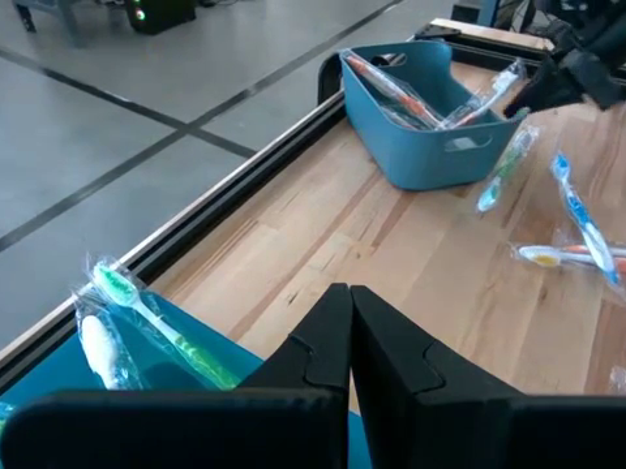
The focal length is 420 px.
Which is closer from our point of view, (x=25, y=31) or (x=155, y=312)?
(x=155, y=312)

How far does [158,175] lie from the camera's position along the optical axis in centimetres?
189.5

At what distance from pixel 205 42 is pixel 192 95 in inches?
33.36

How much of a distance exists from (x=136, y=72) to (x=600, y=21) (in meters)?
2.85

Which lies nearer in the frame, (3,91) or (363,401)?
(363,401)

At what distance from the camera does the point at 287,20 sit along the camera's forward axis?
11.283ft

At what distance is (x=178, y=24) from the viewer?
11.001ft

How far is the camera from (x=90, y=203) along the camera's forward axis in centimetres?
174.0

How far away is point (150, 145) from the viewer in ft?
6.83

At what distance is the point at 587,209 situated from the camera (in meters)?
0.42

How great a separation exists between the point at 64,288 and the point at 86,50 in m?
2.29

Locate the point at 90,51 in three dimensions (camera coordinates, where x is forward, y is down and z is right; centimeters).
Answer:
(294.8, -129.0, -156.6)

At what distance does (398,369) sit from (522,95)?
0.48 m

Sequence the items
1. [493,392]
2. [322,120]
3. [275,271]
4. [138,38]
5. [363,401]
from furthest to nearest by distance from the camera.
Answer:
[138,38] → [322,120] → [275,271] → [363,401] → [493,392]

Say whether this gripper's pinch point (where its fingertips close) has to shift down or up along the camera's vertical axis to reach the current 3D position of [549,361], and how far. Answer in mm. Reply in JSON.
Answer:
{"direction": "down", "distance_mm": 71}

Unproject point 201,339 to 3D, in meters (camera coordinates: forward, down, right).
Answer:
(0.241, 0.060, -0.064)

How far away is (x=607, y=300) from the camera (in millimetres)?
338

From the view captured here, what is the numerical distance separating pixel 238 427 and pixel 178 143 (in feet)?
7.26

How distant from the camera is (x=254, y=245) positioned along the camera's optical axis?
38.1 cm

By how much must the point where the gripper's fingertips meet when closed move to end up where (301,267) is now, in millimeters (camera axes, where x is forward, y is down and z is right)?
(254, 9, -19)

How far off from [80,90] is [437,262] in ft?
9.09

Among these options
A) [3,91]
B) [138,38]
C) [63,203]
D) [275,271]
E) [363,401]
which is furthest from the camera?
[138,38]

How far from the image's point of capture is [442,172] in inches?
16.42

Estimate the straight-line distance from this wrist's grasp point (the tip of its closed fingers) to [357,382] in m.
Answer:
0.02

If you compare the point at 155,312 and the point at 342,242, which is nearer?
the point at 155,312

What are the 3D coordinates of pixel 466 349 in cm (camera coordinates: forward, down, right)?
(30.6, 8.4, 11.1)

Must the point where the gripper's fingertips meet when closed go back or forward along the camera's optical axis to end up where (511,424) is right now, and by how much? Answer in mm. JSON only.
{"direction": "back", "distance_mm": 74}
